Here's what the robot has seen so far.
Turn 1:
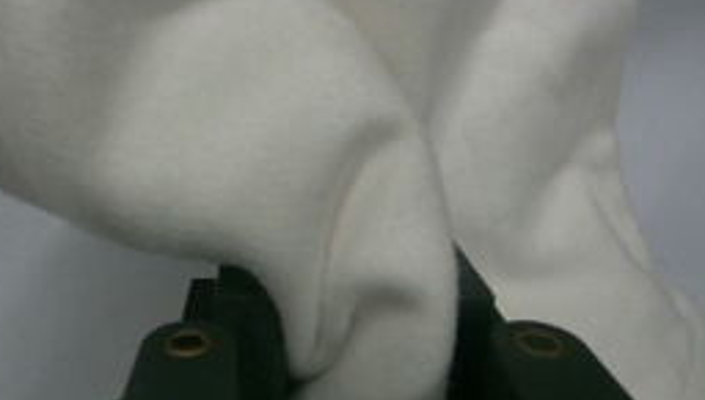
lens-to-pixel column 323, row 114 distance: 0.07 m
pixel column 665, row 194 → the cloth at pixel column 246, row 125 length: 0.17 m
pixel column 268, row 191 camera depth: 0.07 m
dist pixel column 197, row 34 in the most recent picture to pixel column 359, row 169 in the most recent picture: 0.03 m
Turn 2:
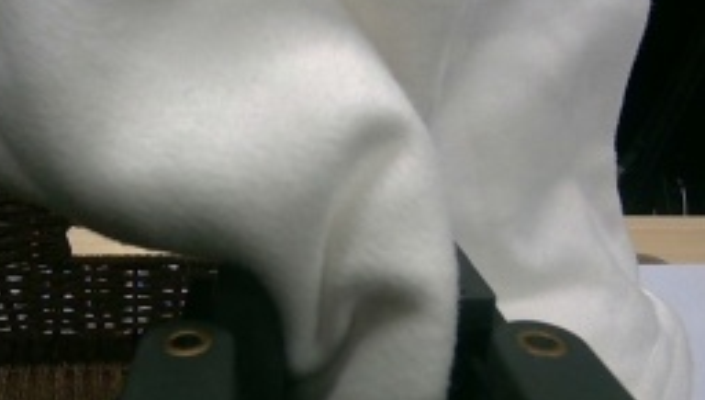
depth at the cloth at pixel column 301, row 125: 0.07 m
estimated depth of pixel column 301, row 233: 0.07 m
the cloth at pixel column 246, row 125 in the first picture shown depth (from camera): 0.07 m
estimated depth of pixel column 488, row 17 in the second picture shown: 0.12 m
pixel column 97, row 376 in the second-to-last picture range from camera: 0.14 m
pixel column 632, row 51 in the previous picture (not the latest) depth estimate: 0.23 m
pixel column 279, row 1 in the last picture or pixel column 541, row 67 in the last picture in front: Pixel column 279, row 1 in the last picture
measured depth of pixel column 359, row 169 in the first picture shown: 0.08 m
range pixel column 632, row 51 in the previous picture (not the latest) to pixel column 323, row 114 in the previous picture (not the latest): 0.19 m
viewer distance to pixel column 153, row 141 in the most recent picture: 0.07 m
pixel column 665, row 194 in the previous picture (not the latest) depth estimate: 0.20 m
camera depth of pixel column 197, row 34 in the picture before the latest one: 0.07 m
